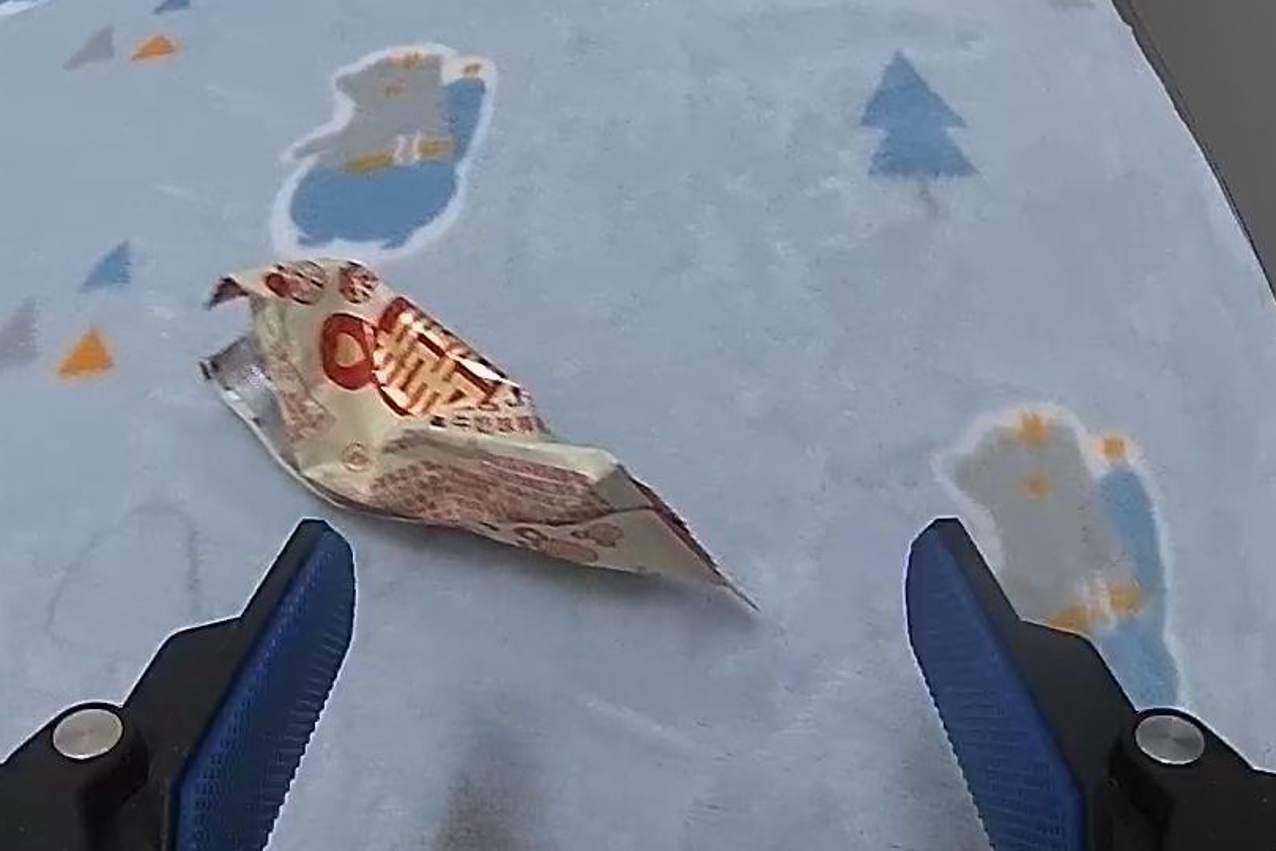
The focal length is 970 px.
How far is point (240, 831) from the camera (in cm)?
7.4
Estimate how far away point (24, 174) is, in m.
0.256
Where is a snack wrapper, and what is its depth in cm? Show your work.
Position in the image: (374, 404)
Edges: (415, 518), (517, 383)
Apparent size = sqrt((517 - 415)^2 + (518 - 383)^2) = 169 px
Actual size: about 3.3 cm
Depth = focal length * actual size / apparent size = 970 * 3.3 / 169 = 18.9 cm
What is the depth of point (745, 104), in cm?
27.0
